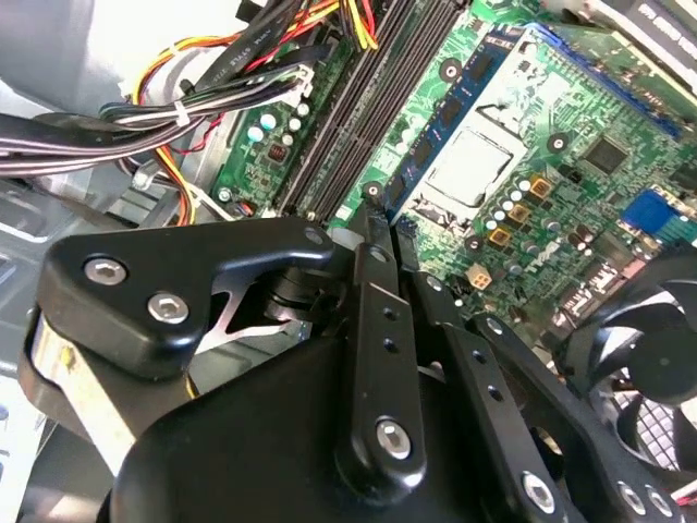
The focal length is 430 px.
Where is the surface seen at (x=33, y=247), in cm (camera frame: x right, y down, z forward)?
(-11.8, -0.4, 16.1)

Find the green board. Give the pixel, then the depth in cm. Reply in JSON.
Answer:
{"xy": [572, 105], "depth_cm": 22.6}

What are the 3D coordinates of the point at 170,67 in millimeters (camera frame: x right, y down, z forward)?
(-93, -101, 226)

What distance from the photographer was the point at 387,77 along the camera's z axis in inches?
8.36

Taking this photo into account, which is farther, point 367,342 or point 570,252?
point 570,252

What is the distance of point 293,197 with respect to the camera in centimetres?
24.4

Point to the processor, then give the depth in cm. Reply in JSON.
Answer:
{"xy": [467, 170], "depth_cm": 23.8}

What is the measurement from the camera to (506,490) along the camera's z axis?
63 mm

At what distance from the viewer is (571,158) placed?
0.242m

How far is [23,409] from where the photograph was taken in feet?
0.414

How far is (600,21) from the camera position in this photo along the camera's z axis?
0.497ft

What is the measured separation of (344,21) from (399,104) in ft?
0.235

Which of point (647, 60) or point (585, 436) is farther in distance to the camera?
point (647, 60)

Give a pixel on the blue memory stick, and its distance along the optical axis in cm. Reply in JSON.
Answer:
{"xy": [440, 124], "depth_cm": 16.1}

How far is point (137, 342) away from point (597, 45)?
0.619 feet

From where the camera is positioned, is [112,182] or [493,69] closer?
[493,69]

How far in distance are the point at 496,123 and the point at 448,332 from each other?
165mm

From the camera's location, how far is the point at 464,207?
250mm

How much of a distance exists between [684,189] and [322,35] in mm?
217

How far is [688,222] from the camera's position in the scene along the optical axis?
0.238 m
